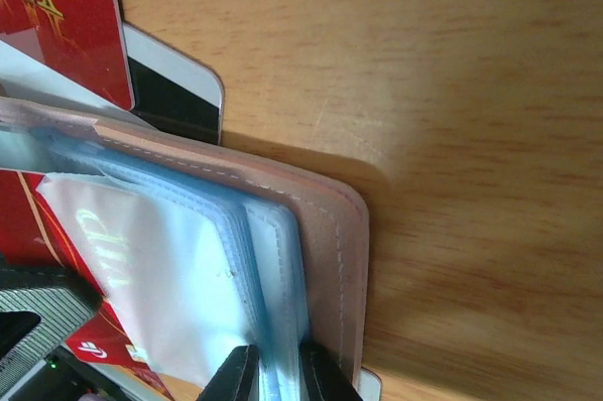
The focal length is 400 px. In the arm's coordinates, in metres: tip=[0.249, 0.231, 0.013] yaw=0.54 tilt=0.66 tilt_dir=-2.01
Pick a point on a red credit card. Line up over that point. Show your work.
Red credit card: at (66, 26)
Going straight down, the gripper lands at: (279, 365)
Gap right in the image ≈ -0.048 m
Gap up in the image ≈ 0.067 m
Image right, in the arm's axes = (cos(yaw), sin(yaw)) = (cos(0.54), sin(0.54)) = (0.858, 0.514)
Image up, in the arm's axes = (-sin(yaw), cos(yaw)) = (-0.514, 0.858)
Move = gap right * image right + gap up * image up = -0.048 * (0.858, 0.514) + 0.067 * (-0.514, 0.858) = (-0.076, 0.033) m
New position = tip + move = (0.249, 0.231) + (-0.076, 0.033) = (0.173, 0.264) m
Distance to move = sqrt((-0.076)^2 + 0.033^2) = 0.083 m
Already lined up (within 0.02 m)? 0.083 >= 0.02, so no
